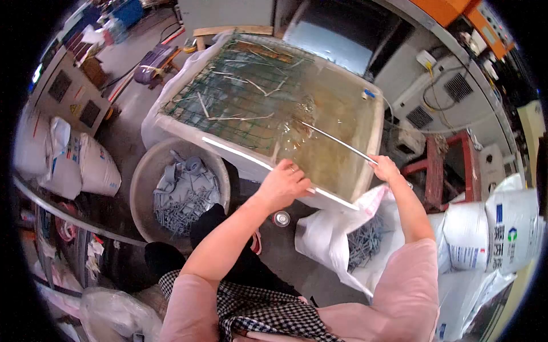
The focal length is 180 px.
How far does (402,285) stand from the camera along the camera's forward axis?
8.02 inches

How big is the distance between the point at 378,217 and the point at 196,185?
0.905 m

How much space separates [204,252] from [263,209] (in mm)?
149

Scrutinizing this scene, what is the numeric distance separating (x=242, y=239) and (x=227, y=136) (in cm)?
48.7

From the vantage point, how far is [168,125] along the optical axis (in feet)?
2.089

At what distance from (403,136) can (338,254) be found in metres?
0.908

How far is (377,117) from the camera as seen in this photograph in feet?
2.693

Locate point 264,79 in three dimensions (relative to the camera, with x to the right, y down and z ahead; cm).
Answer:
(-9.7, -51.4, 81.8)

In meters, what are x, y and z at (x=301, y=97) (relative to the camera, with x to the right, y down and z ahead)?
(0.098, -0.403, 0.831)

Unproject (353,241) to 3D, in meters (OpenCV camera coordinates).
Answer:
(0.275, 0.253, 0.614)

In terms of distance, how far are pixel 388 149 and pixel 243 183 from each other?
96.6 centimetres

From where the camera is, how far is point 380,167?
477mm

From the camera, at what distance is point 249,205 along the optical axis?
0.350m

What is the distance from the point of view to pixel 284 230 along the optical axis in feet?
2.795

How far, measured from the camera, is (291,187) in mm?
345

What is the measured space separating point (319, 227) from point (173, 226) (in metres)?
0.728

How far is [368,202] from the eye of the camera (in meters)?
0.512

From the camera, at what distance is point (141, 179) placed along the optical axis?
0.691 meters
